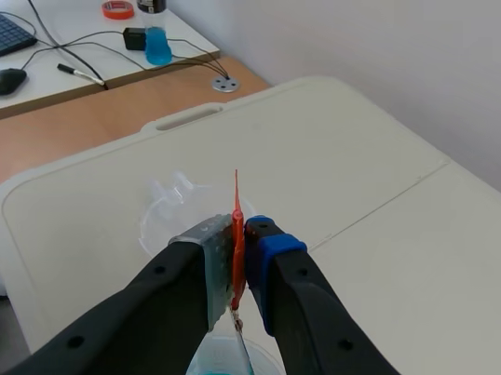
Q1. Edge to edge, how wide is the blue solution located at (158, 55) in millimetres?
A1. 62

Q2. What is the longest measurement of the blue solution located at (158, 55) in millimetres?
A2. 93

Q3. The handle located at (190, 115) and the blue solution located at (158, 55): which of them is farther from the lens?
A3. blue solution

